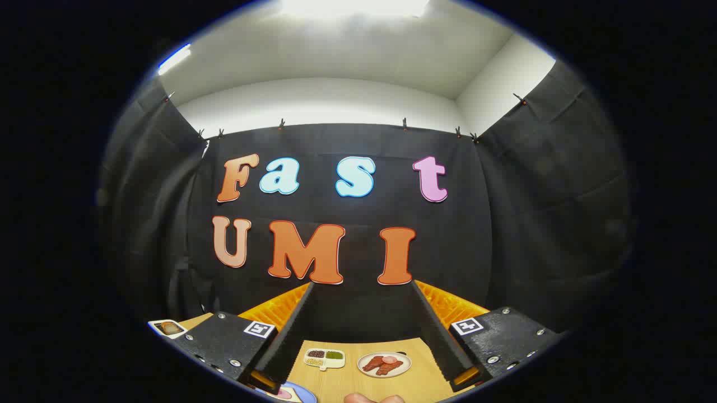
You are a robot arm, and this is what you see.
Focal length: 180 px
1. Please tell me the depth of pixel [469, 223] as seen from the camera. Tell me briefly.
The camera is separated from pixel [469, 223] by 83.1 cm.
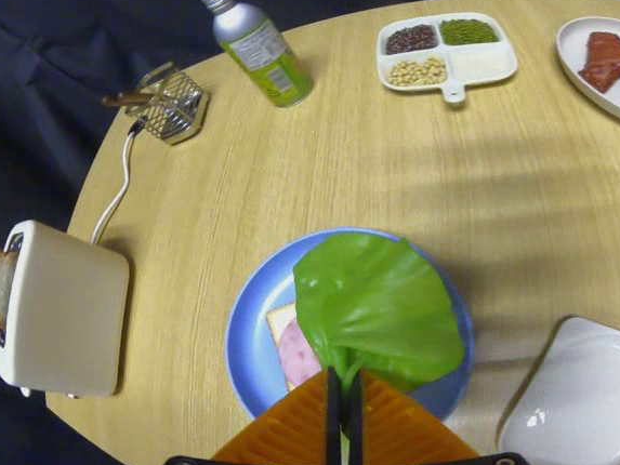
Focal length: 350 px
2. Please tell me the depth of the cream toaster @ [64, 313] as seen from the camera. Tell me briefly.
The camera is separated from the cream toaster @ [64, 313] by 33.0 cm.
